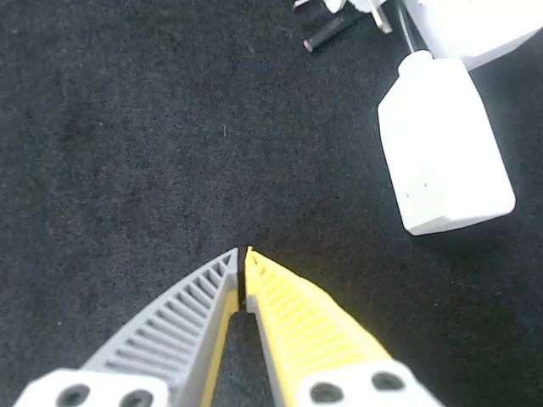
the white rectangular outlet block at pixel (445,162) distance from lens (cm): 10.6
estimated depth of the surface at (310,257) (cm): 13.4
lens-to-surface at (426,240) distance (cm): 13.4
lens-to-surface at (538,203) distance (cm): 13.4
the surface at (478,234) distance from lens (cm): 13.4
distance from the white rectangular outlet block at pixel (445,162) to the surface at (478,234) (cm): 4.3
